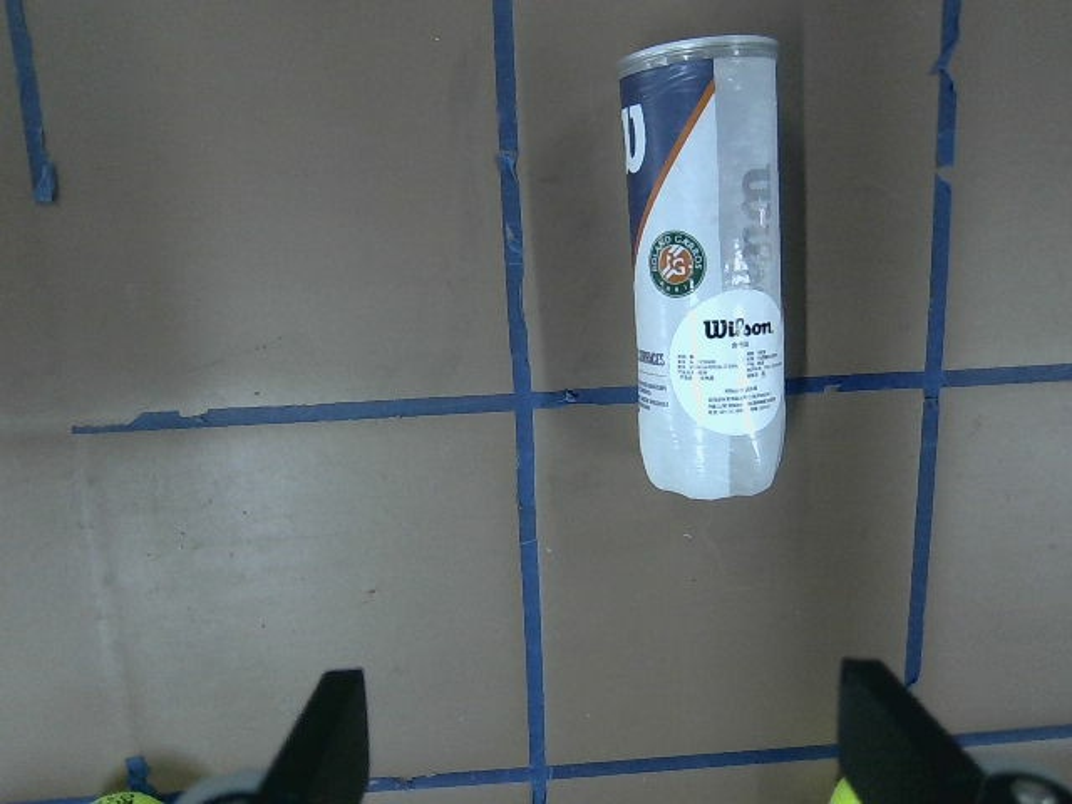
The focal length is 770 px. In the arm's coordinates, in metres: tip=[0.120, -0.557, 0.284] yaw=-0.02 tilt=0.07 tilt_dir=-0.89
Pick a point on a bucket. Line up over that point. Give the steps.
Bucket: at (707, 344)
Going straight down, the gripper lands at: (540, 432)
Error right in the image: about 0.077 m
Error up in the image: about 0.055 m
Image right, in the arm's axes = (cos(yaw), sin(yaw)) = (cos(-0.02), sin(-0.02)) = (1.000, -0.020)
Image up, in the arm's axes = (-sin(yaw), cos(yaw)) = (0.020, 1.000)
Move = error right * image right + error up * image up = 0.077 * (1.000, -0.020) + 0.055 * (0.020, 1.000) = (0.078, 0.053) m
New position = tip + move = (0.120, -0.557) + (0.078, 0.053) = (0.198, -0.504) m
Distance to move = sqrt(0.078^2 + 0.053^2) = 0.094 m
Lined up before the move (within 0.02 m)? 0.094 >= 0.02, so no
